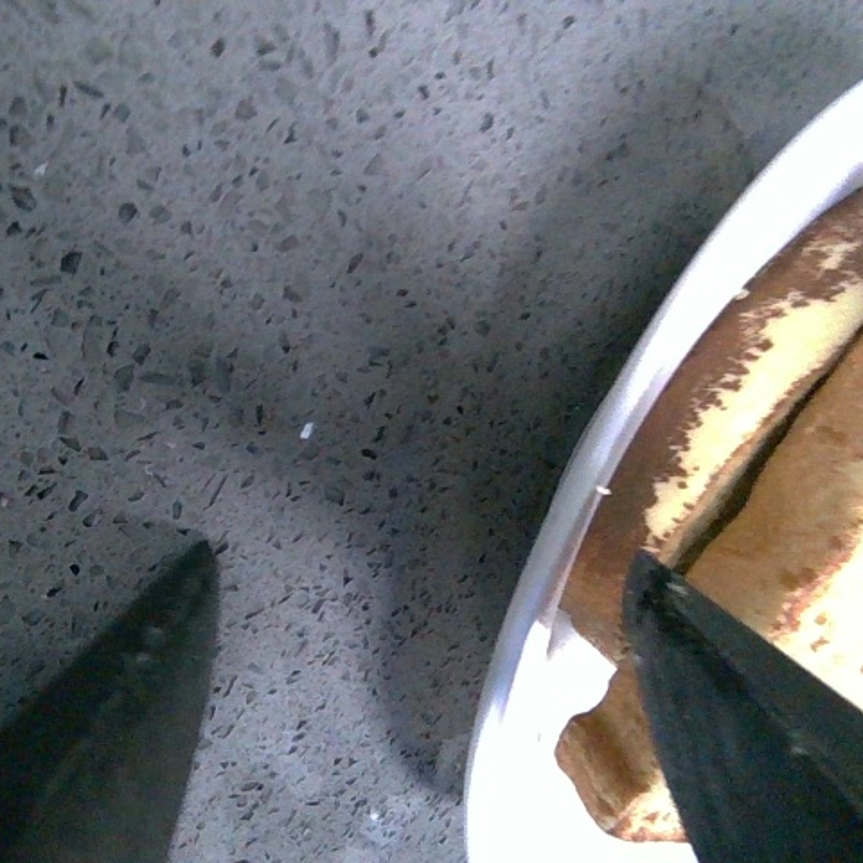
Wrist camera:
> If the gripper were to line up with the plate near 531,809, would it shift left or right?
right
